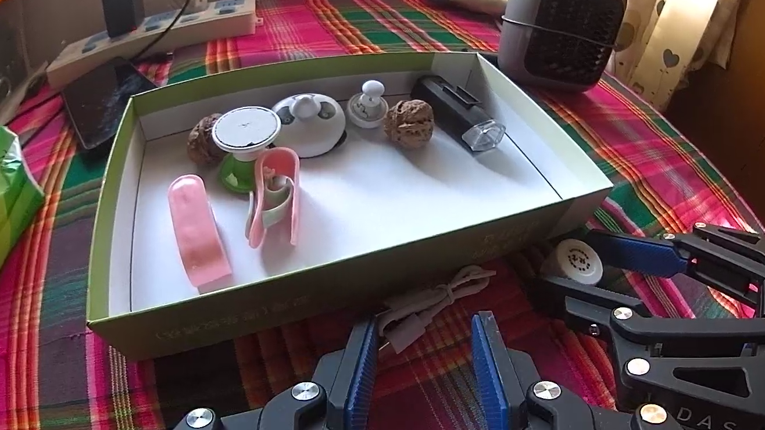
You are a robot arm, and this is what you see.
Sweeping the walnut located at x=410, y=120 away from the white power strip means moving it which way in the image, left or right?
Right
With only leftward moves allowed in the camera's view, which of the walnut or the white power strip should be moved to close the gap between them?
The walnut
